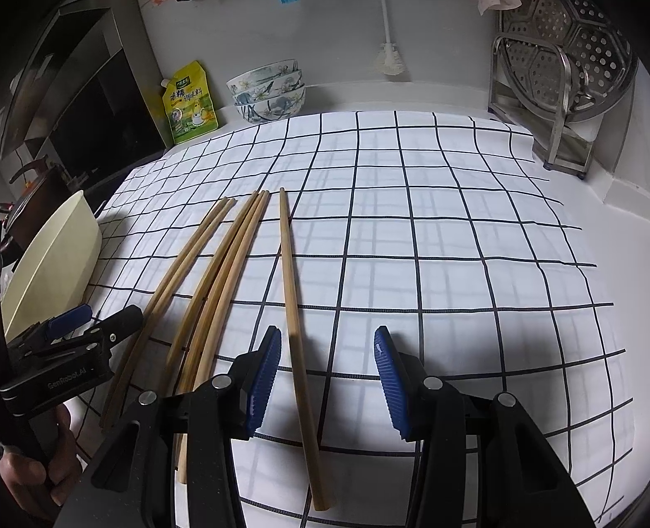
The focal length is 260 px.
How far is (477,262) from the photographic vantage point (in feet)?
0.476

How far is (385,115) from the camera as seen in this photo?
262mm

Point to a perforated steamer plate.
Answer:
[574, 76]

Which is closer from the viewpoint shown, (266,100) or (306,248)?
(306,248)

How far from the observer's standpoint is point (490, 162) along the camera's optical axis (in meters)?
0.215

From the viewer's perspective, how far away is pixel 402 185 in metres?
0.208

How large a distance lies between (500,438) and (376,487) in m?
0.068

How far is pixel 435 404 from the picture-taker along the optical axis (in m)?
0.064

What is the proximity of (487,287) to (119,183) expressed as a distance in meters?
0.699

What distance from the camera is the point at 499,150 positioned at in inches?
8.83

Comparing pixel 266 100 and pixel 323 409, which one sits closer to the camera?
pixel 323 409

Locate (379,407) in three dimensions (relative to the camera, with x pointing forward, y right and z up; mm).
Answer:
(105, 26, -68)

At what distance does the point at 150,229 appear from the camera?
0.243m

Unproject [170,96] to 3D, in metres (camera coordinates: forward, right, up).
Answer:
(0.393, -0.339, 0.375)

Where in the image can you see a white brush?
[390,60]

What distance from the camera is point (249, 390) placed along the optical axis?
0.073 metres

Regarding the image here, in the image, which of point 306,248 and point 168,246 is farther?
point 168,246

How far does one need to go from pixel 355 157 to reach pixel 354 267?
147 mm
